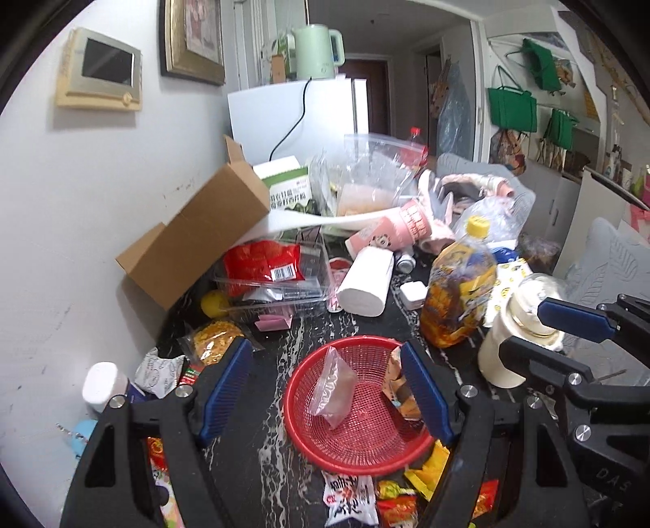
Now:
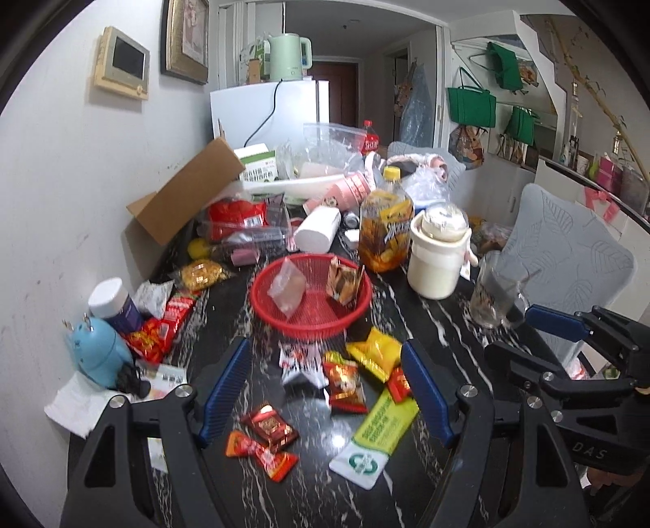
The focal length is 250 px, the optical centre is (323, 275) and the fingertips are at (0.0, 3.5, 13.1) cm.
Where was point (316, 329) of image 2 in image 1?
[372, 471]
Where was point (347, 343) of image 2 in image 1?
[406, 471]
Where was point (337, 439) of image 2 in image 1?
out of view
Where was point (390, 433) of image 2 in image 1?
out of view
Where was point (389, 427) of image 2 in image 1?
out of view
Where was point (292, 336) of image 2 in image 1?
[341, 473]
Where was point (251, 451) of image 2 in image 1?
out of view
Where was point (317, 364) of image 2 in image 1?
[368, 495]
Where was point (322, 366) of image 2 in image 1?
[376, 503]
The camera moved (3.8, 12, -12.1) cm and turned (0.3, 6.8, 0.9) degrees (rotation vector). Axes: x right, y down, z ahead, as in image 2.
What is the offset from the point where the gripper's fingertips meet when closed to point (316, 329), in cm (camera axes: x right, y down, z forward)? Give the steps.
Match in image 1: (372, 471)
Lens distortion: too large to triangulate
Estimated depth: about 30.2 cm
Right of the camera: about -0.9 cm
Down from the camera: about 6.7 cm
Offset = (right, down, depth) - fingertips = (-0.9, 6.7, 30.2) - (0.0, 3.5, 13.1) = (-0.9, 3.2, 17.1) cm
Would the fingertips close on that exact spot? no
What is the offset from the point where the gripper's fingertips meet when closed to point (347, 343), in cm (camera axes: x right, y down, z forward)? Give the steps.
Match in image 1: (406, 471)
Lens distortion: too large to triangulate
Estimated depth: about 35.5 cm
Right of the camera: about 3.4 cm
Down from the camera: about 10.1 cm
Offset = (right, down, depth) - fingertips = (3.4, 10.1, 35.5) - (0.0, 3.5, 13.1) = (3.4, 6.6, 22.4) cm
Would the fingertips close on that exact spot? no
